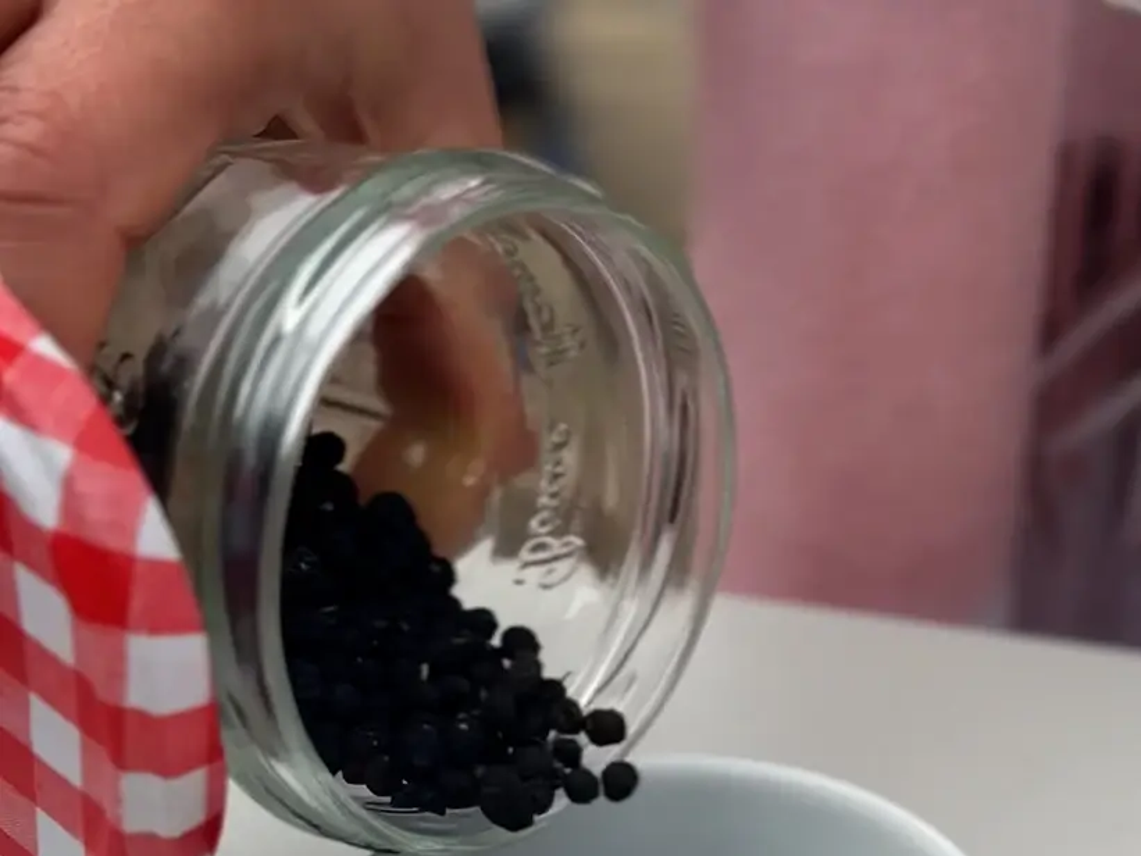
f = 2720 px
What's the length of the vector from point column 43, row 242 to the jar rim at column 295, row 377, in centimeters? Roughly 3.1cm.
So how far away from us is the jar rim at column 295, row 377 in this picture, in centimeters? Approximately 30.3cm.
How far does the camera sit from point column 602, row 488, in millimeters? Depth: 379mm.
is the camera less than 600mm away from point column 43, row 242 Yes
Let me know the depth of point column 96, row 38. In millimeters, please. The depth is 312mm.
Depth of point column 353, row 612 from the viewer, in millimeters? Around 345mm.
